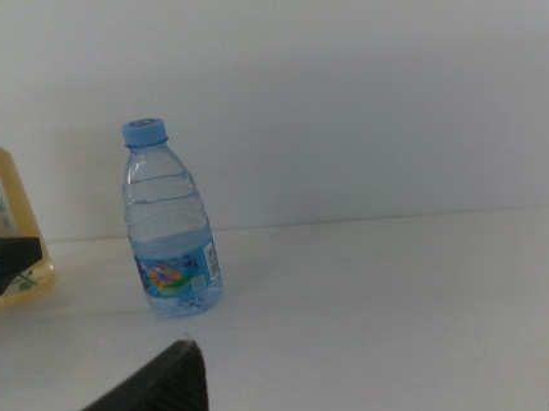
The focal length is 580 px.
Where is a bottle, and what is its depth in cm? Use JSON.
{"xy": [165, 215], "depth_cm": 47.3}
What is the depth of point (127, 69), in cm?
59.3
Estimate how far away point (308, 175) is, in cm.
63.9
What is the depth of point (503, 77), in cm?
58.4
